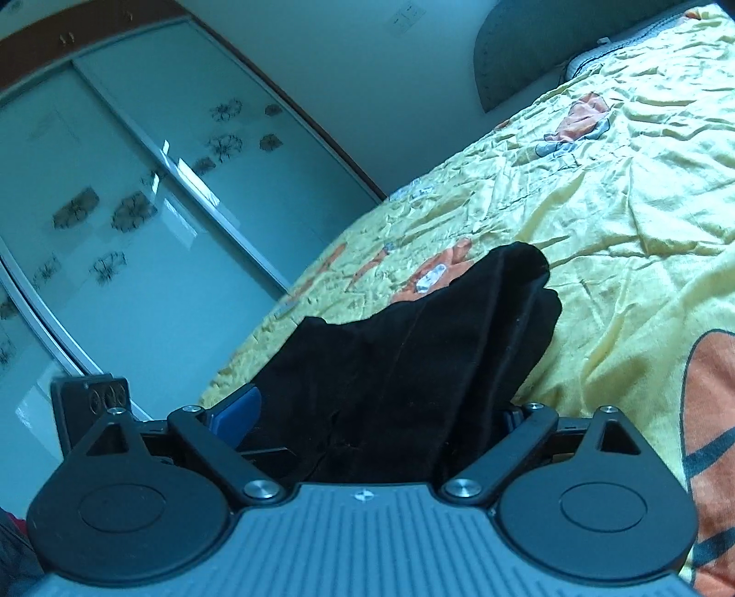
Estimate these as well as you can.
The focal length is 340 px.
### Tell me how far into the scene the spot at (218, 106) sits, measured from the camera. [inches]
52.3 in

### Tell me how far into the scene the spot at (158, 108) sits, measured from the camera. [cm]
114.0 cm

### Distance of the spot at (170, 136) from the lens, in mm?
1157 mm

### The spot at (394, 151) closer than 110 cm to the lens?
No

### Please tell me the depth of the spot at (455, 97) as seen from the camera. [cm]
122.6 cm

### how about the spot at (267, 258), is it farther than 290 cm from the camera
No

